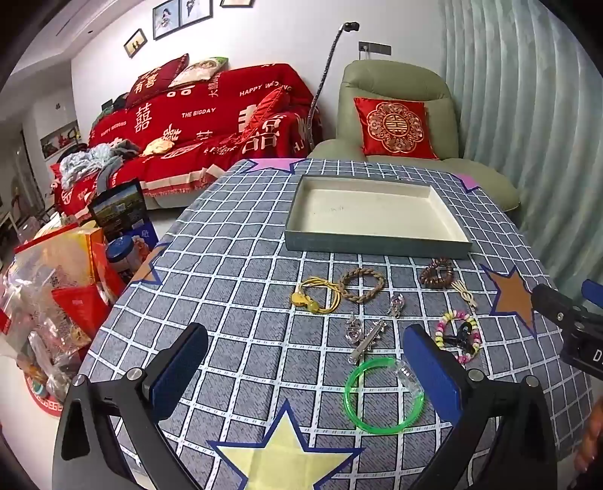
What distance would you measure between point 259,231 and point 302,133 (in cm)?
84.7

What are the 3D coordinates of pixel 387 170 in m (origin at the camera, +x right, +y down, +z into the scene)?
(0.227, -0.240, 0.577)

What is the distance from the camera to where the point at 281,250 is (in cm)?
34.0

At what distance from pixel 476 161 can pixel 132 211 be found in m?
1.660

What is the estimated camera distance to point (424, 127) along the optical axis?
987 millimetres

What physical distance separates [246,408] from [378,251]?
0.259 m

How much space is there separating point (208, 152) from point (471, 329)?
128.4cm

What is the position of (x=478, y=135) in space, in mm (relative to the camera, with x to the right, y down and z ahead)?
(1028, -725, 940)

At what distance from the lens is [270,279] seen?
29.8cm

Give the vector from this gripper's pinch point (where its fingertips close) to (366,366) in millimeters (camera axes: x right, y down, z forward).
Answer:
(57, 64, 62)

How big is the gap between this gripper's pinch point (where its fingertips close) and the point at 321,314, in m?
0.130

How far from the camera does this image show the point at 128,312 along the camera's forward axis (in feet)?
0.810

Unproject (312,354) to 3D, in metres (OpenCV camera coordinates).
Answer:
(0.008, 0.096, 0.219)

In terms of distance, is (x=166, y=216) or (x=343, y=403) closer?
(x=343, y=403)

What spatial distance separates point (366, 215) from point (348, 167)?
25.3 centimetres

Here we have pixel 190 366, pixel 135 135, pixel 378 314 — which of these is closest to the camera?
pixel 190 366

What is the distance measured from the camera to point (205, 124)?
1.421 m

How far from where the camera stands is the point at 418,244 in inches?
11.82

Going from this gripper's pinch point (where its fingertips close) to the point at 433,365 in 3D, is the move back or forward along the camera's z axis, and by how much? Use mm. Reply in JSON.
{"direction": "back", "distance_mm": 57}

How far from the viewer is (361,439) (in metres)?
0.151

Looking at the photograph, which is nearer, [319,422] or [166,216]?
[319,422]

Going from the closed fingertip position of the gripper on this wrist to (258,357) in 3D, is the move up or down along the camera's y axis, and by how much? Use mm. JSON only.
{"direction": "down", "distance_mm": 66}

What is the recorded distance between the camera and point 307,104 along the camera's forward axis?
1359 millimetres

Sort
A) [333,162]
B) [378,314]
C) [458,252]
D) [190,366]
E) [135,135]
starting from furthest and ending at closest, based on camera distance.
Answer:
[135,135] > [333,162] > [458,252] > [378,314] > [190,366]

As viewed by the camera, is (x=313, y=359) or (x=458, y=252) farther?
(x=458, y=252)

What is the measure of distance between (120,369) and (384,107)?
54.50 inches

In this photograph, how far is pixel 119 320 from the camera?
0.236 meters
